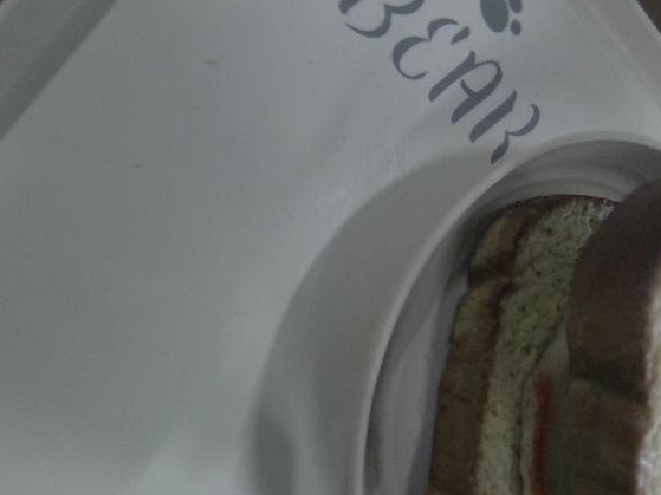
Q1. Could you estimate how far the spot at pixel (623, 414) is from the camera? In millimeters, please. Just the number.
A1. 121

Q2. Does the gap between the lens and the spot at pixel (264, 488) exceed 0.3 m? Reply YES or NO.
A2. NO

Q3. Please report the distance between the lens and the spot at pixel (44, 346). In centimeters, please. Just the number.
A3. 13.6

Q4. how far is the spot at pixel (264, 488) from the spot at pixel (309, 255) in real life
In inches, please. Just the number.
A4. 2.8

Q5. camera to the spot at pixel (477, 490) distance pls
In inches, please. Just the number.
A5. 6.5

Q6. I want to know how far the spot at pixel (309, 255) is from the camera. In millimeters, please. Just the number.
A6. 168

